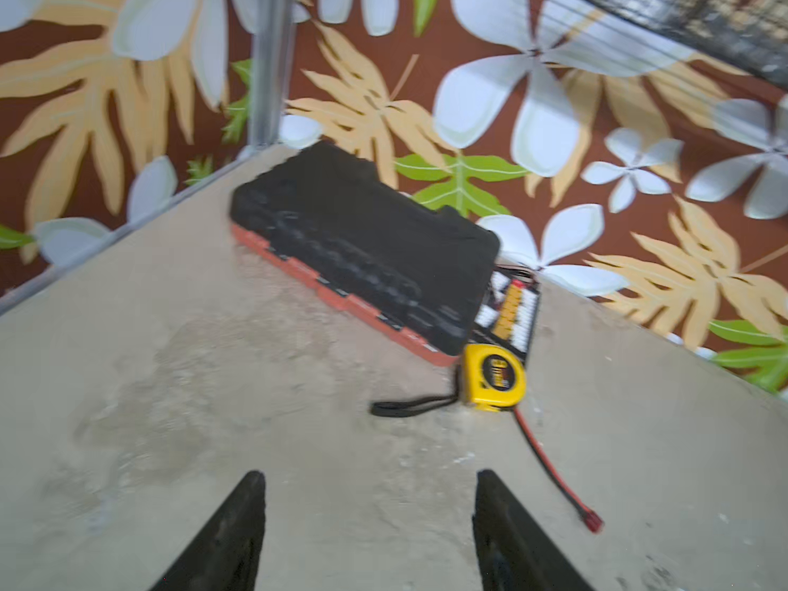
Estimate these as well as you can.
Shifting the gripper to the camera's right: is that moving closer to the yellow tape measure at [492, 375]?
Yes

If I tell the robot to shift its gripper rightward in the camera frame, will that help it reach the yellow tape measure at [492, 375]?
Yes

